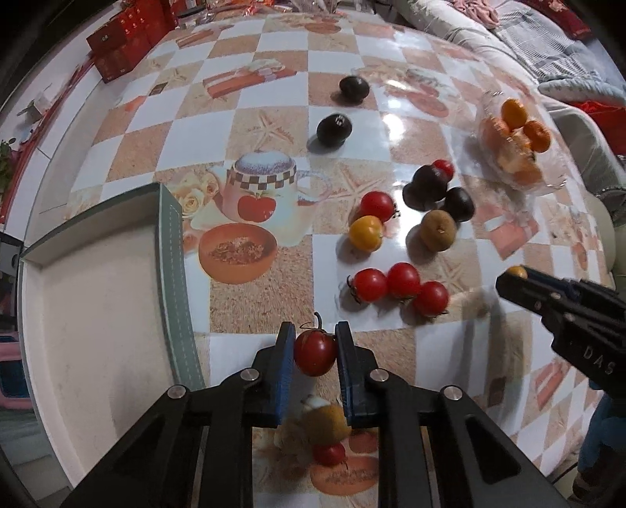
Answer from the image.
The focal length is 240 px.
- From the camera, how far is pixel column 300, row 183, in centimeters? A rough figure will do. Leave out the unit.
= 16
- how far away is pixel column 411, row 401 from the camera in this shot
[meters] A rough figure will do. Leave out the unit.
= 0.06
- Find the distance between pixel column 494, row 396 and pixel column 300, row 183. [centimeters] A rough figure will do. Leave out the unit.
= 23
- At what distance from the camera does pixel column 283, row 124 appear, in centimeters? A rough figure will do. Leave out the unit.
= 17
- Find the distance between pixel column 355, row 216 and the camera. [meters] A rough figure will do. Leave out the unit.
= 0.16
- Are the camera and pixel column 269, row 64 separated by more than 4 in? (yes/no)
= Yes.
